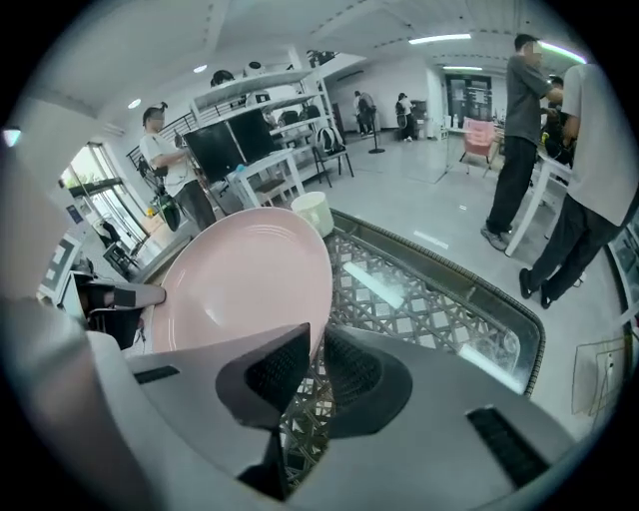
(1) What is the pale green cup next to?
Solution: A large round dish
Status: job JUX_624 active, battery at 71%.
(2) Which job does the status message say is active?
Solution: The active job is JUX_624.
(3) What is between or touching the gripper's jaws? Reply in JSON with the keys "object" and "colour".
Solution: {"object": "plate", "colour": "pink"}
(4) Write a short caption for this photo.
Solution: Robot gripper at work in a busy lab
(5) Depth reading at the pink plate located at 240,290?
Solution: Roughly 15.7 cm
